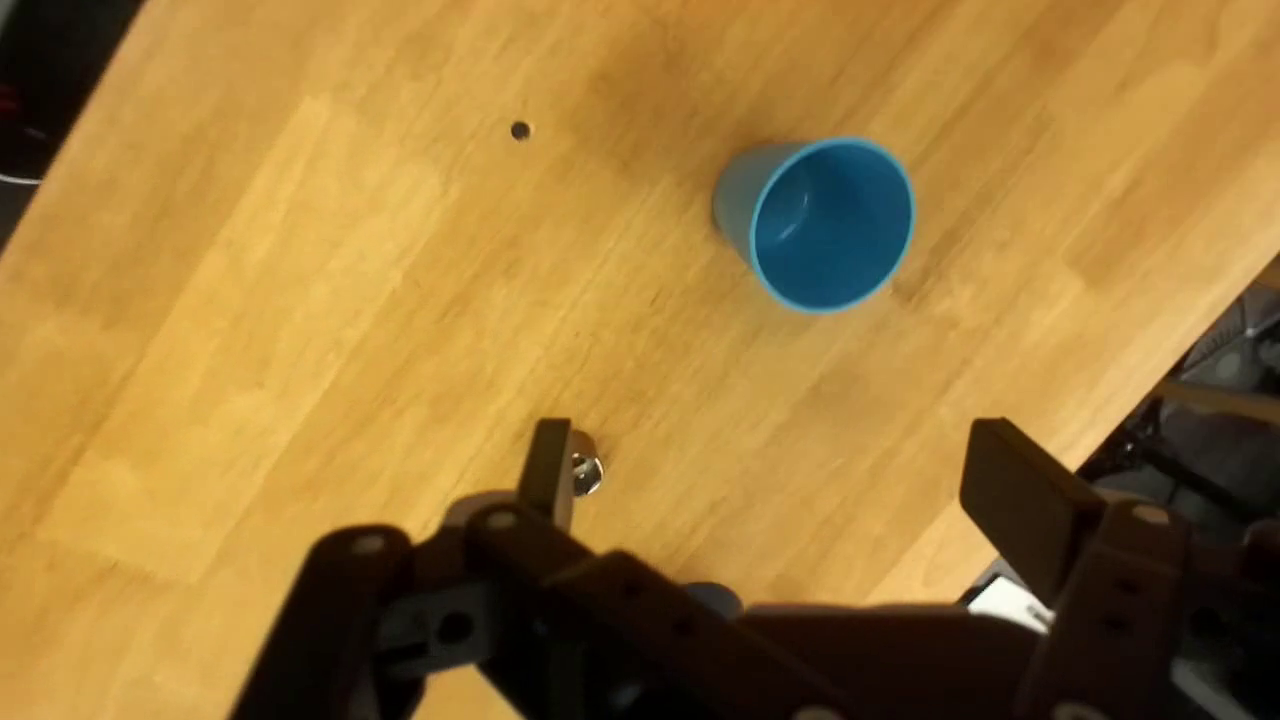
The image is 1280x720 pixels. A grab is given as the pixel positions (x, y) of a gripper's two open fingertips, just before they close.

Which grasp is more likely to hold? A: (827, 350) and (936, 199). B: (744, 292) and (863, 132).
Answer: B

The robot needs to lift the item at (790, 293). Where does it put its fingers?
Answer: [[766, 309], [856, 122]]

